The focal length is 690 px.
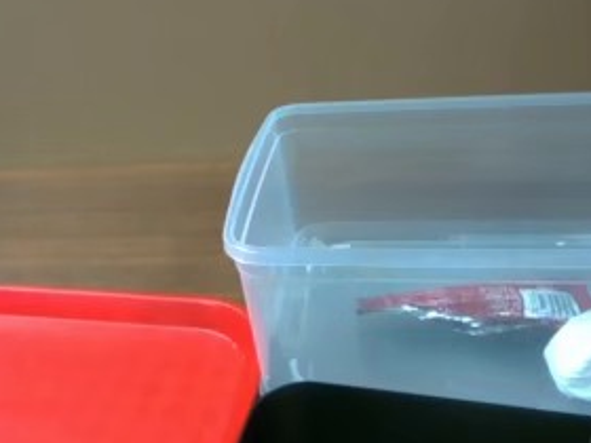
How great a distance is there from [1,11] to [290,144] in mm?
323

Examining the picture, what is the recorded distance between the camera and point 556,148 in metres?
0.430

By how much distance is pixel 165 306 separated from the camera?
1.371 feet

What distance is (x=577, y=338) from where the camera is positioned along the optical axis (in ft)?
1.102

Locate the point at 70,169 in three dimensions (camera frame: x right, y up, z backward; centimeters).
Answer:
(-21.5, 4.9, -64.1)

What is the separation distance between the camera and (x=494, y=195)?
0.452m

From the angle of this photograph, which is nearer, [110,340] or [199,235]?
[110,340]

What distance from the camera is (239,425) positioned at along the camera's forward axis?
0.342 metres

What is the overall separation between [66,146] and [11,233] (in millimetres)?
130

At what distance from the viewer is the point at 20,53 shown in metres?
0.598

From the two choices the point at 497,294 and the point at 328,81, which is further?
the point at 328,81

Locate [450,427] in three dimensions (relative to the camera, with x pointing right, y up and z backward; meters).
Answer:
(0.066, -0.088, -0.303)

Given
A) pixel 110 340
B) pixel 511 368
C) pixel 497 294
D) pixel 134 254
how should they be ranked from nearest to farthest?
1. pixel 497 294
2. pixel 511 368
3. pixel 110 340
4. pixel 134 254

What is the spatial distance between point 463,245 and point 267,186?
16.2 cm

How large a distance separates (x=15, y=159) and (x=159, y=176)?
0.516ft

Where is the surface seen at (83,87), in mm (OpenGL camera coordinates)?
(-194, 123, -611)

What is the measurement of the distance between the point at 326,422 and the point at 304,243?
0.565 feet

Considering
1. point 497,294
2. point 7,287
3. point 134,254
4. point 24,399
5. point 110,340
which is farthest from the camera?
point 134,254

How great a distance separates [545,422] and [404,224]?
0.206 metres

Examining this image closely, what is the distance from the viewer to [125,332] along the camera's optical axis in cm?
41.4

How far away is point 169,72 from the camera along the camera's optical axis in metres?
0.600

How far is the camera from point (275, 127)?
42.4cm

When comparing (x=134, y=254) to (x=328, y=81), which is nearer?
(x=134, y=254)
